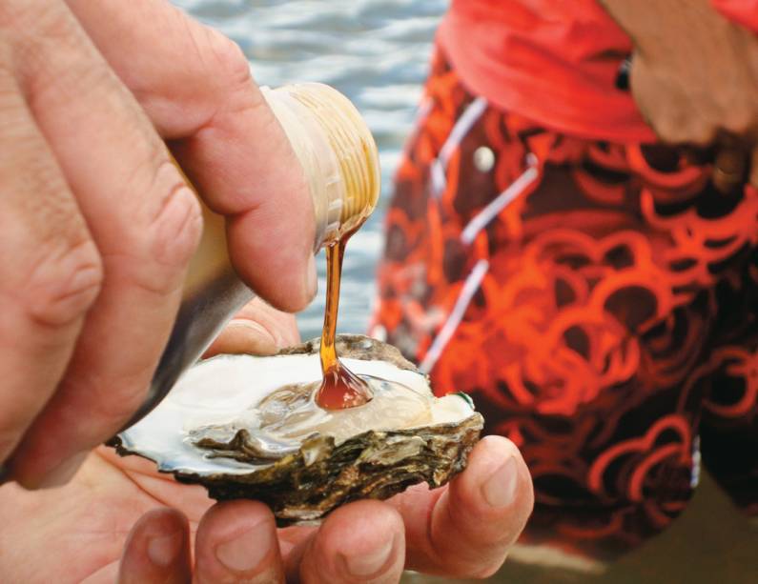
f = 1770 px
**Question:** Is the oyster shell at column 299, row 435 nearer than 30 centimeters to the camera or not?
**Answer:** No

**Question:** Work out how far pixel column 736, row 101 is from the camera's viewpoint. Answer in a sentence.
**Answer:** Pixel column 736, row 101 has a depth from the camera of 50.1 centimeters.

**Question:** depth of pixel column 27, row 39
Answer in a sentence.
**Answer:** From the viewpoint of this photo, pixel column 27, row 39 is 30.2 centimeters away.

